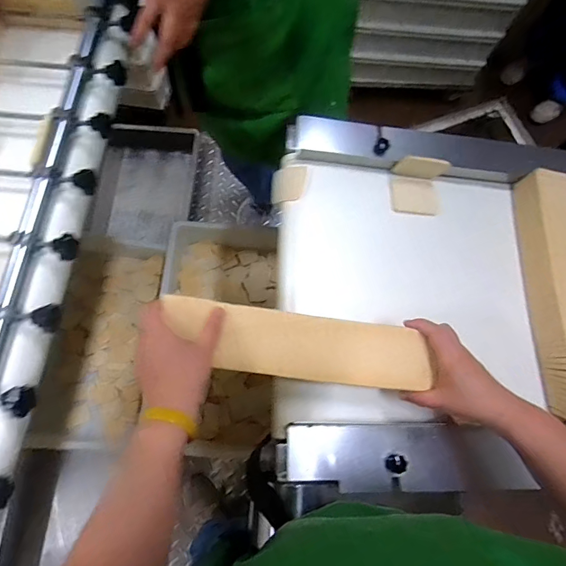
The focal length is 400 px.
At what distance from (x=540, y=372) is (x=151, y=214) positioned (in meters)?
1.326

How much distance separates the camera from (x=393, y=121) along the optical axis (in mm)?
1857

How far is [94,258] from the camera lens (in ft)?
4.361

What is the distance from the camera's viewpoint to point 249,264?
4.071 feet

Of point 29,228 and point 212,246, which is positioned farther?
point 212,246

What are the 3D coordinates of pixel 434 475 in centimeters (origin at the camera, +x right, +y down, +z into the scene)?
(20.2, 25.7, 52.8)

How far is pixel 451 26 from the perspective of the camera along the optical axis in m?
1.351

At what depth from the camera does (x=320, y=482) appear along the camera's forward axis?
506 mm

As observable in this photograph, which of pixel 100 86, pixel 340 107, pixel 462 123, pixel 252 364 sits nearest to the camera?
pixel 252 364

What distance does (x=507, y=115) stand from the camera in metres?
1.482

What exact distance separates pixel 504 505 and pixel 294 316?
36.8cm

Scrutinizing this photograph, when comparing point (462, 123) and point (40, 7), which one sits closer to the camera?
point (40, 7)

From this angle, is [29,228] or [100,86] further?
[100,86]

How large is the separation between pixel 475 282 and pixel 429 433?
253mm

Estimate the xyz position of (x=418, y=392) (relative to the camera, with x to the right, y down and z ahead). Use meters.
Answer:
(0.165, 0.133, 0.481)

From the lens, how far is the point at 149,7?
51.5 centimetres

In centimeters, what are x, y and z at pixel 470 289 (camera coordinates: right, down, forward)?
(30.2, 1.0, 63.8)

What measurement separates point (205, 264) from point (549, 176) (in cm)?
91.4

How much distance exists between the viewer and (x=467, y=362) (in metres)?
0.462

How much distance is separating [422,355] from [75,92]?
58.7 cm

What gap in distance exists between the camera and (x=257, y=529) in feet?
1.600

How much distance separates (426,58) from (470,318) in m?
1.298

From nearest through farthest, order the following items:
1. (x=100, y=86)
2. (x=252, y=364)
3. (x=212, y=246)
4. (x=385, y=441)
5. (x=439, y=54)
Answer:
(x=252, y=364) < (x=385, y=441) < (x=100, y=86) < (x=212, y=246) < (x=439, y=54)
